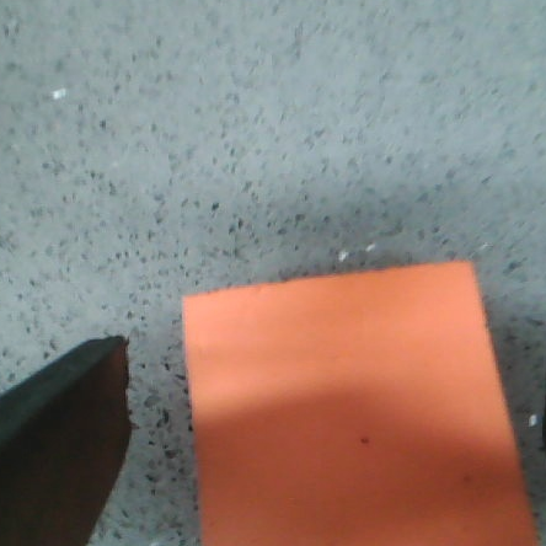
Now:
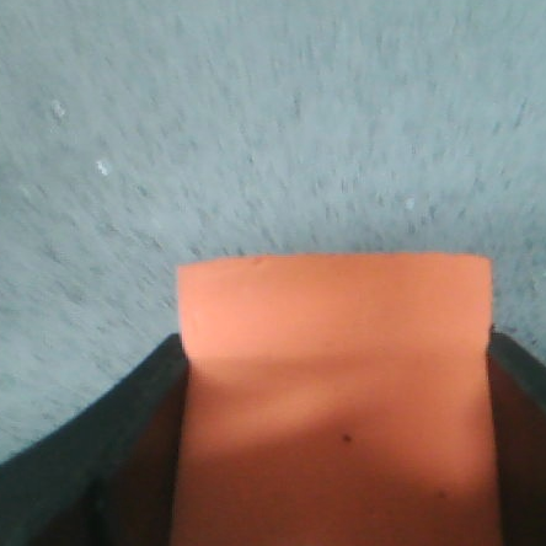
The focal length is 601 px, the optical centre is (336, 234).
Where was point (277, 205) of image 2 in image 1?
[264, 155]
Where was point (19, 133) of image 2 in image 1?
out of view
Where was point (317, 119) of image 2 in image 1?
[320, 61]
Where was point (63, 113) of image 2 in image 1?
[17, 28]
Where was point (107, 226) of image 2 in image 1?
[55, 163]
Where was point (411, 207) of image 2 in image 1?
[425, 169]
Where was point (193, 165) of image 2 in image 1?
[167, 100]
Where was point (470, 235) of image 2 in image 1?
[493, 208]
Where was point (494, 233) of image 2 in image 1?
[522, 207]
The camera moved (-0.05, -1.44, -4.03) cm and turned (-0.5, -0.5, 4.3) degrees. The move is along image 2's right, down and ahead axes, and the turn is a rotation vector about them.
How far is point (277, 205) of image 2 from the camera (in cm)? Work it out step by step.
Match in image 1: (264, 155)
Lens distortion: small
Without the rotation = (264, 155) rotated by (0.5, 0.5, -4.3) degrees = (263, 155)
Shift in y = 155 − 205 = -50 px
Pixels from centre = 155 − 234 = -79 px
Depth = (focal length × move down − pixels from centre × move ahead) ÷ shift = (601 × (-1.44) − (-79) × (-4.03)) ÷ (-50) = (-865.44 − 318.37) ÷ (-50) = -1183.81 ÷ (-50) = 23.7 cm
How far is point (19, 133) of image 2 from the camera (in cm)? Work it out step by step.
Match in image 1: out of view, so can't triangulate
Depth by eye ≈ 24.4 cm
